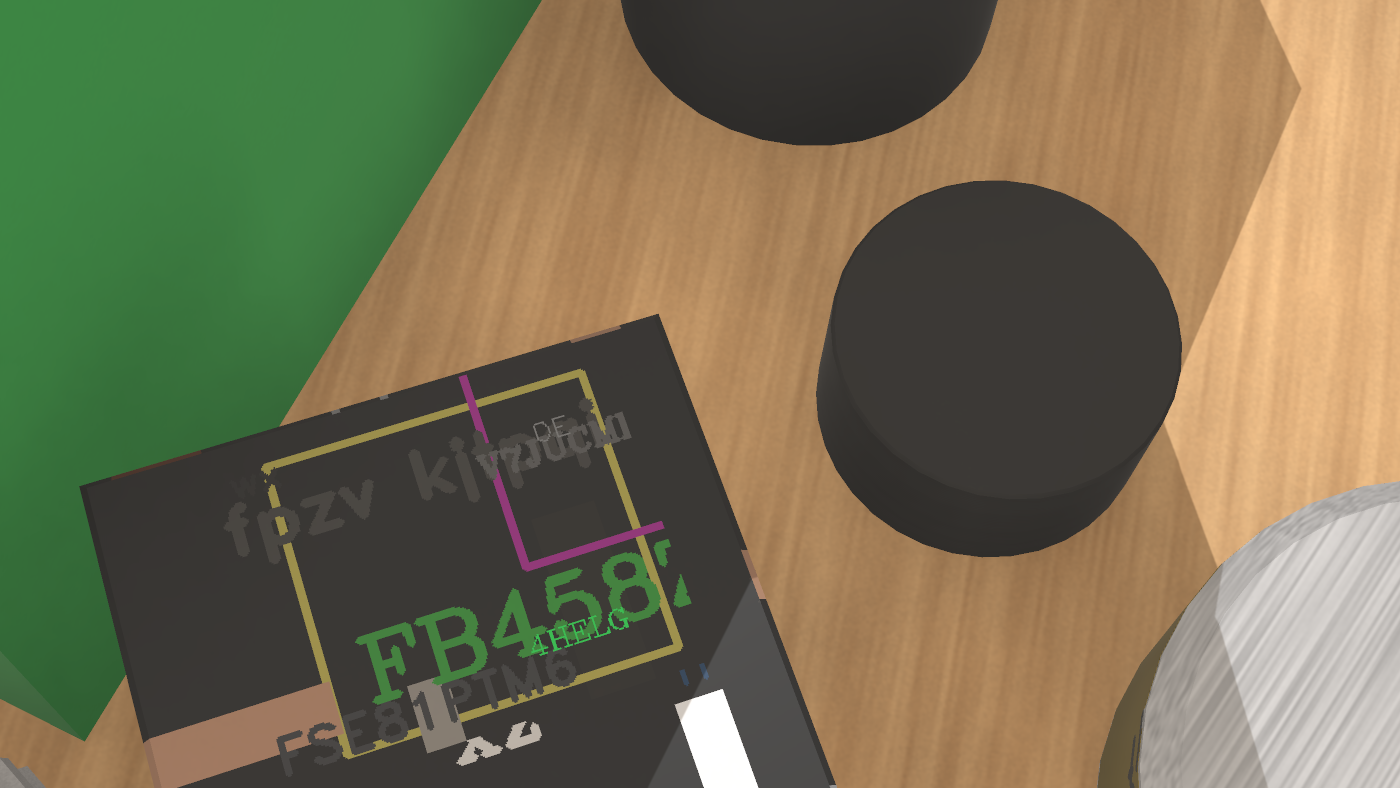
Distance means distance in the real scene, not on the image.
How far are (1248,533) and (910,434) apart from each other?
5.7cm

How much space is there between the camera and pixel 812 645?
29.1 cm

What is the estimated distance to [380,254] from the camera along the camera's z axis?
0.31 metres

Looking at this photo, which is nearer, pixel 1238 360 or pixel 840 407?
pixel 840 407

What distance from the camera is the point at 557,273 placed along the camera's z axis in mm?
313

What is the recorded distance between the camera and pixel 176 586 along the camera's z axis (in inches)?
8.55

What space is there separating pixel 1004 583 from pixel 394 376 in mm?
93

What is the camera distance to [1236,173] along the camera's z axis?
1.062ft

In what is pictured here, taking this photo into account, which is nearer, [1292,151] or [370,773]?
[370,773]

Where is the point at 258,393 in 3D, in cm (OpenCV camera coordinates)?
(-6.0, 0.0, 28.7)

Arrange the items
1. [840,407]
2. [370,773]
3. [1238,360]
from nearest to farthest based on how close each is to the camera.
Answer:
[370,773], [840,407], [1238,360]

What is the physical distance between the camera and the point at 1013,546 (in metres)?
0.29

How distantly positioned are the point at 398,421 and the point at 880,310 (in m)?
0.08

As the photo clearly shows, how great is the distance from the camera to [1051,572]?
296mm

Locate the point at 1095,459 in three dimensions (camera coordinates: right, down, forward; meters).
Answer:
(0.052, 0.009, 0.278)

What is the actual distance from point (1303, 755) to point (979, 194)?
8.9cm

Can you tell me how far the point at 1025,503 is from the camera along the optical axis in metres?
0.28

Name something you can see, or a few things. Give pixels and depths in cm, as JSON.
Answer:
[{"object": "cylinder", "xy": [995, 367], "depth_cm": 28.2}]
